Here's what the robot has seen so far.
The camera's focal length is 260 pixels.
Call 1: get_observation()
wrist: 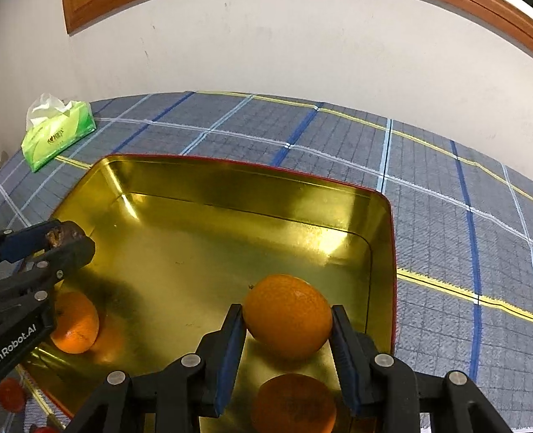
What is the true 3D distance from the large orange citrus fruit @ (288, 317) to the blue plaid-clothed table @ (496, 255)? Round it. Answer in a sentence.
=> In the real scene, the large orange citrus fruit @ (288, 317) and the blue plaid-clothed table @ (496, 255) are separated by 23 centimeters, point to point.
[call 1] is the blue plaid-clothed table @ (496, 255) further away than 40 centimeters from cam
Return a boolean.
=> false
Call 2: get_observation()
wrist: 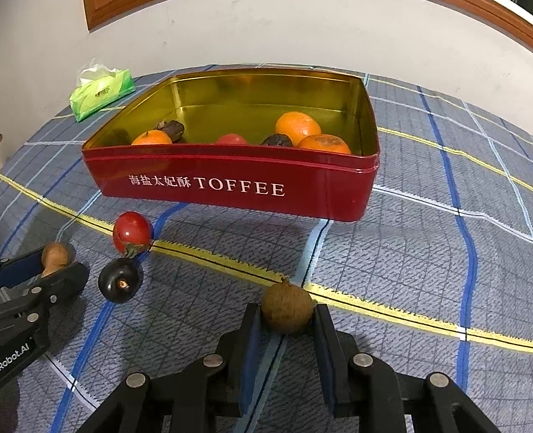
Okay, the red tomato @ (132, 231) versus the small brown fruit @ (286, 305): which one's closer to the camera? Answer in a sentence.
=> In the comparison between the red tomato @ (132, 231) and the small brown fruit @ (286, 305), the closer to the camera is the small brown fruit.
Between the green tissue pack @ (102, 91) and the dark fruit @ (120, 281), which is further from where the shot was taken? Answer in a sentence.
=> Between the dark fruit @ (120, 281) and the green tissue pack @ (102, 91), the object deeper in the scene is the green tissue pack.
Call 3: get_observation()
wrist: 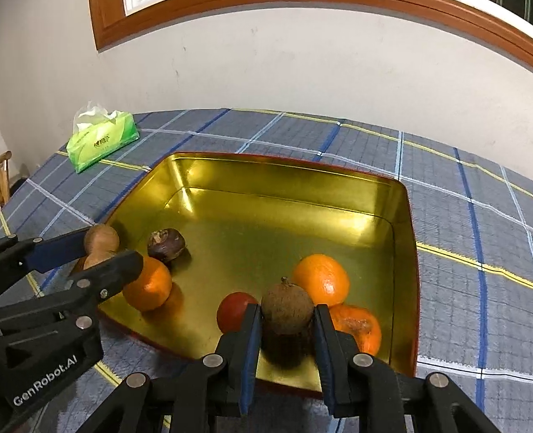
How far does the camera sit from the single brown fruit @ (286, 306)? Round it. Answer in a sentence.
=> The range from the camera to the single brown fruit @ (286, 306) is 11 centimeters.
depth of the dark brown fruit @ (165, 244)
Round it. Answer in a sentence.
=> The dark brown fruit @ (165, 244) appears at a camera distance of 20 centimeters.
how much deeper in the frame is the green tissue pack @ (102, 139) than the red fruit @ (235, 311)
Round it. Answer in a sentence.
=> The green tissue pack @ (102, 139) sits deeper in the scene than the red fruit @ (235, 311), by 22 centimeters.
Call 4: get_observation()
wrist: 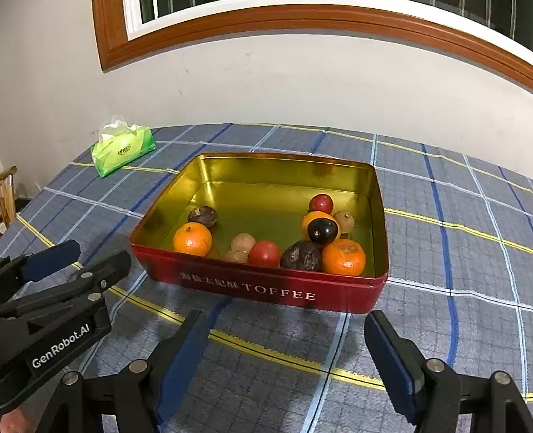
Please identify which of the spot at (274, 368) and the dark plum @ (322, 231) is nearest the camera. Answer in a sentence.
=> Looking at the spot at (274, 368) and the dark plum @ (322, 231), what sits nearer the lens is the spot at (274, 368).
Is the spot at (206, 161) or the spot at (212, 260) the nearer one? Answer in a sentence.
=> Between the spot at (206, 161) and the spot at (212, 260), the one closer to the camera is the spot at (212, 260).
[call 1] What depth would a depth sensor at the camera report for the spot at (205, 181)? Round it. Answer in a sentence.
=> The picture puts the spot at (205, 181) at a depth of 19 centimeters.
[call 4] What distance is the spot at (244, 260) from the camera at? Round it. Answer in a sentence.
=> The z-distance from the camera to the spot at (244, 260) is 23 centimeters.
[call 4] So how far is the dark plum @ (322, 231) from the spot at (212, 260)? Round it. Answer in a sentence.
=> Between the dark plum @ (322, 231) and the spot at (212, 260), the distance is 10 centimeters.
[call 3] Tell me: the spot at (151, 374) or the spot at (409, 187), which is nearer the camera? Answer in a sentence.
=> Of the spot at (151, 374) and the spot at (409, 187), nearest the camera position is the spot at (151, 374).
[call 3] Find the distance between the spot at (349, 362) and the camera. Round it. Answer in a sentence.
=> Looking through the camera, the spot at (349, 362) is about 7 centimeters away.
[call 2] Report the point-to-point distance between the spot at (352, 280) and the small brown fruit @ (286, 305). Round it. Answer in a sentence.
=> Going straight from the spot at (352, 280) to the small brown fruit @ (286, 305) covers 5 centimeters.
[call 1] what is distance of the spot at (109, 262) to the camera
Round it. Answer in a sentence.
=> The spot at (109, 262) is at a depth of 18 centimeters.
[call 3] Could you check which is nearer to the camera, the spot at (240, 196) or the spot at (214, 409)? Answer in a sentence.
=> Depth-wise, of the spot at (240, 196) and the spot at (214, 409), the nearer is the spot at (214, 409).
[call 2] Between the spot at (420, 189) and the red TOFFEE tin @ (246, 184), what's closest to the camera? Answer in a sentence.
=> Comparing the spot at (420, 189) and the red TOFFEE tin @ (246, 184), the smaller distance from the camera belongs to the red TOFFEE tin @ (246, 184).
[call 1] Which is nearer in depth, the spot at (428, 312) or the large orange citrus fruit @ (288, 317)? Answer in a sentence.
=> The spot at (428, 312) and the large orange citrus fruit @ (288, 317) differ in depth, and the closer of them is the large orange citrus fruit @ (288, 317).
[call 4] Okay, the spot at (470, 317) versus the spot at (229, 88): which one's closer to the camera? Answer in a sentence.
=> Between the spot at (470, 317) and the spot at (229, 88), the one closer to the camera is the spot at (470, 317).
